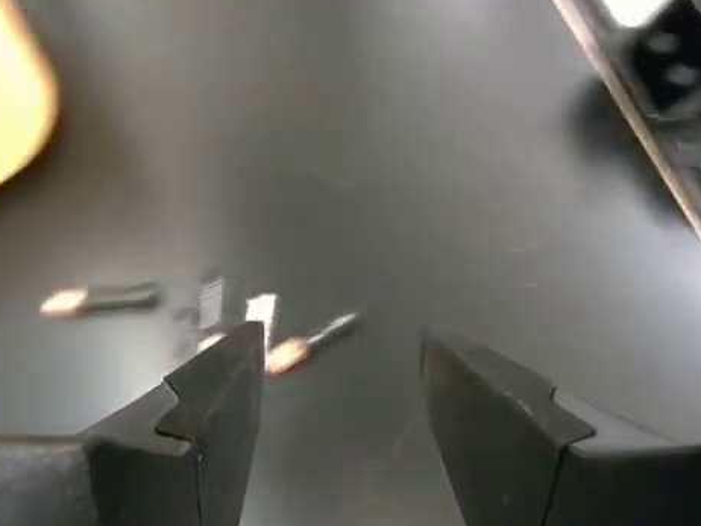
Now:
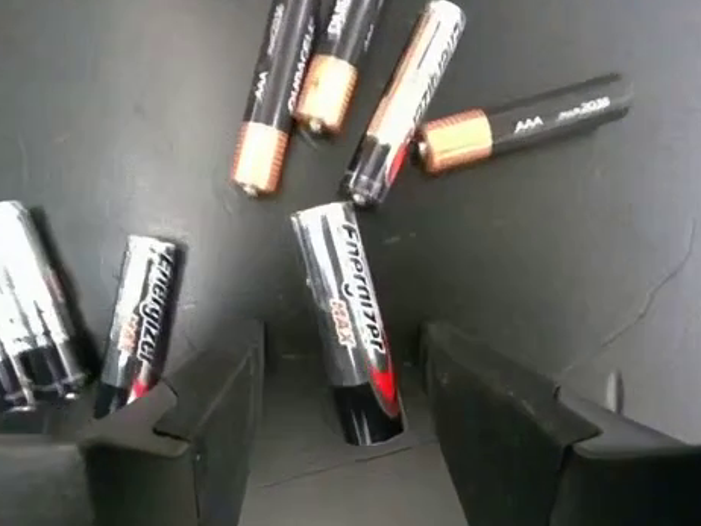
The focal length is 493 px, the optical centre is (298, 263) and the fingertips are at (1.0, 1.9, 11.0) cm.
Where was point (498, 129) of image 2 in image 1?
[301, 344]
